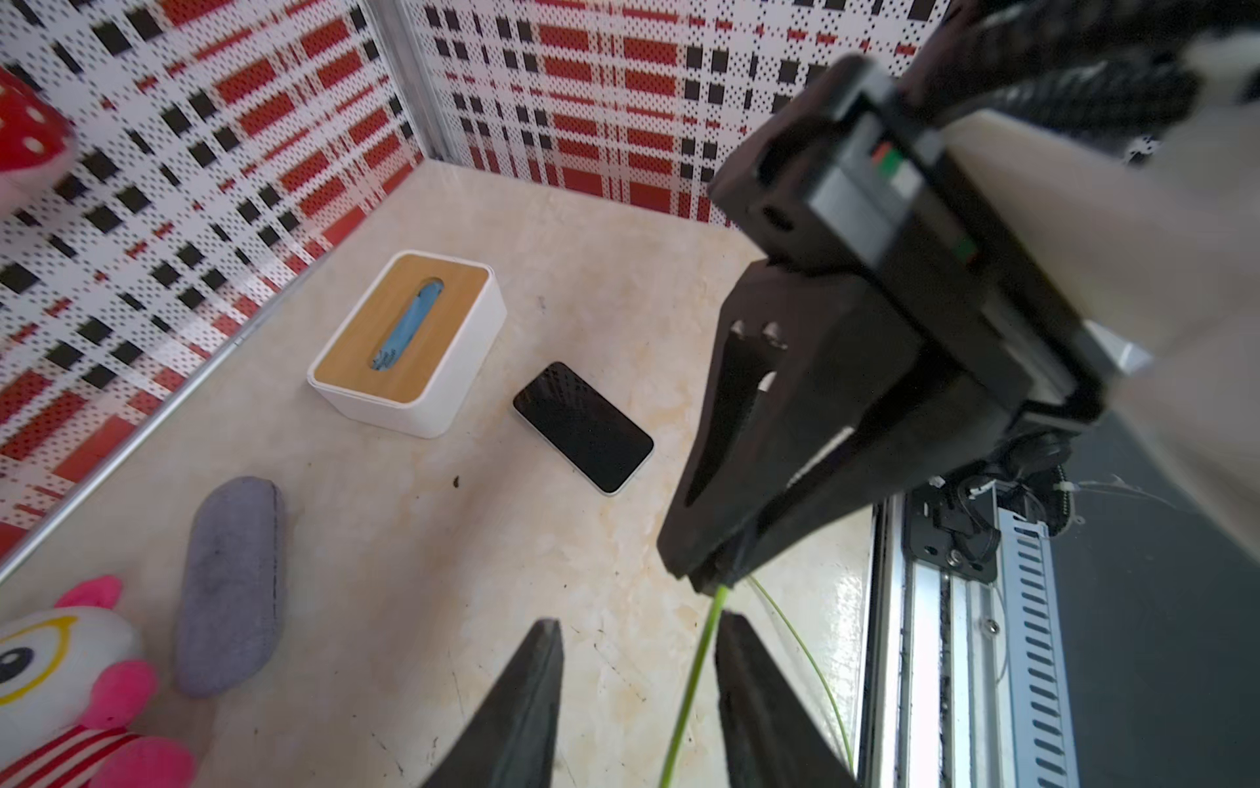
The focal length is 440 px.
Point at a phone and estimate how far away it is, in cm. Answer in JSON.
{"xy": [579, 422], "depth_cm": 44.8}
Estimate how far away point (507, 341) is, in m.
0.514
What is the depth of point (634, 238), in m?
0.602
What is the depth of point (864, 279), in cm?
8.8
